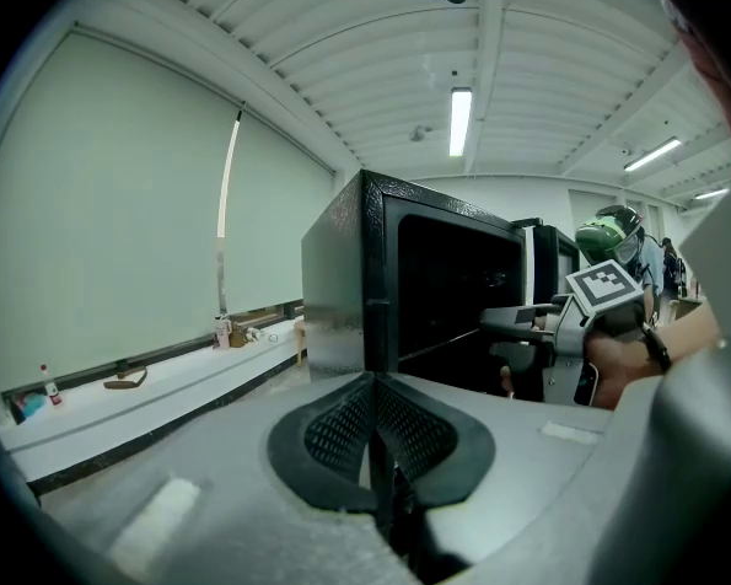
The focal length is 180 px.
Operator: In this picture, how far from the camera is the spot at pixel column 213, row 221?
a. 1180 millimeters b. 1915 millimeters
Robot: a
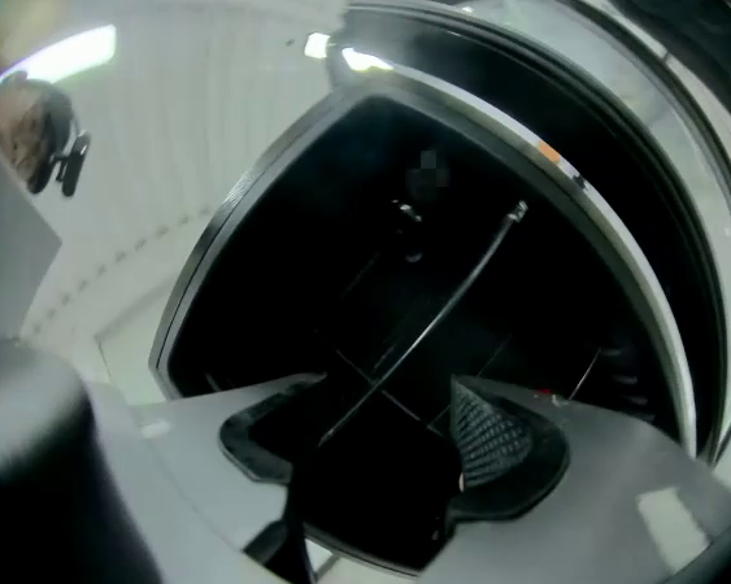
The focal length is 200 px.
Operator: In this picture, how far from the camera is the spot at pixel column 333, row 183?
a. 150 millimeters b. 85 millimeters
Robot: a
